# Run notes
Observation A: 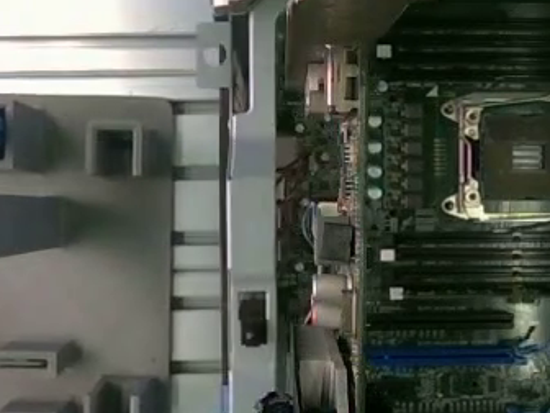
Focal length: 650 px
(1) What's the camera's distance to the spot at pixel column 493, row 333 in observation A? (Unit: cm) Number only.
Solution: 37.4
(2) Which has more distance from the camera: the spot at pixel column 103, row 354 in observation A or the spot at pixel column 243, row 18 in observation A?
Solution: spot at pixel column 103, row 354 in observation A
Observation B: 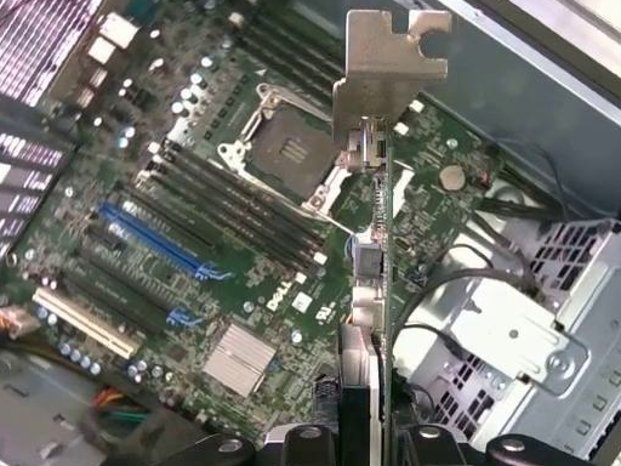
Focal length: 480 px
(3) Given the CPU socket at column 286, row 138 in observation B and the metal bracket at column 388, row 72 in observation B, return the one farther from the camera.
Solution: CPU socket
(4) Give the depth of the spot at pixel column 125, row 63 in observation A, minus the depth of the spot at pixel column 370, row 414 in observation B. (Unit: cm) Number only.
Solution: 26.8
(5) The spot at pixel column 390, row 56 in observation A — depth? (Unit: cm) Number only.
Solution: 36.5
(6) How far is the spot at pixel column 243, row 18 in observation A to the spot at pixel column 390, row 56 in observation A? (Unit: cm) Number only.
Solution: 14.5
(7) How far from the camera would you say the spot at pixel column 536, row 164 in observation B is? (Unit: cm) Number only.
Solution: 35.2
